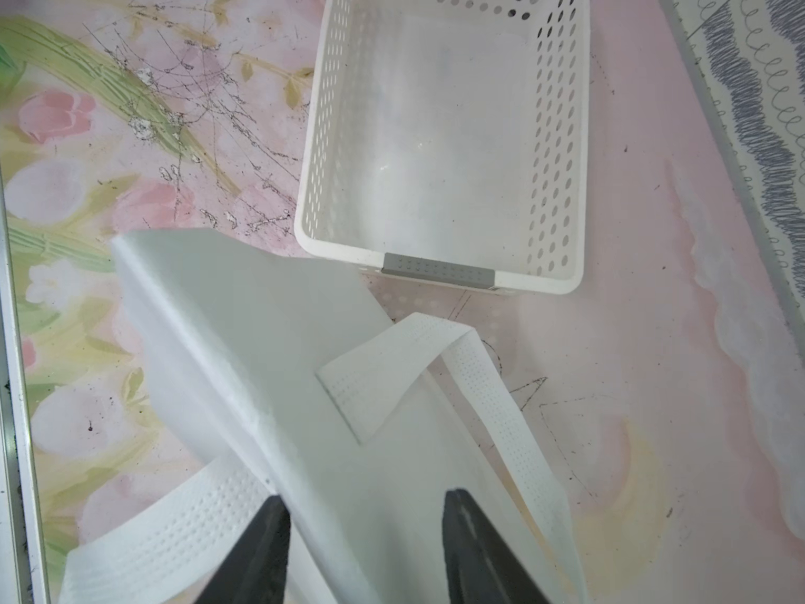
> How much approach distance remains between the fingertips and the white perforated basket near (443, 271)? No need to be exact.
~17 cm.
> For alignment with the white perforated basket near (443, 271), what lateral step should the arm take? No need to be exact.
Right 5 cm.
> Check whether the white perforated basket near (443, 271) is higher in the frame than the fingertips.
Yes.
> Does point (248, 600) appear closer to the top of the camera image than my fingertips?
No.
